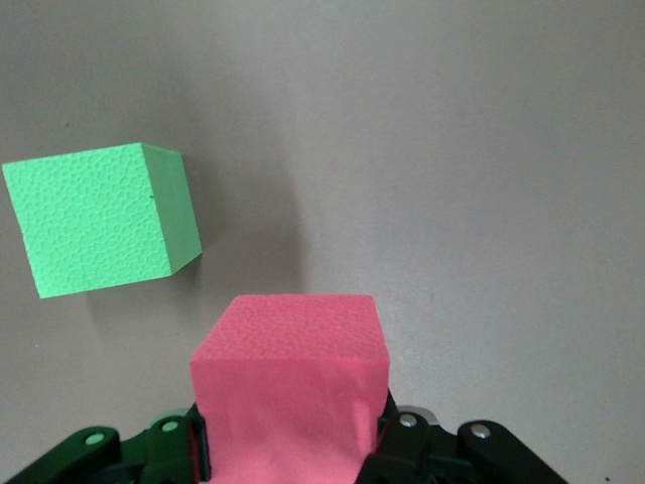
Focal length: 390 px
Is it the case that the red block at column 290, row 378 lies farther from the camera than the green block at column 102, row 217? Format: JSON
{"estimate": false}
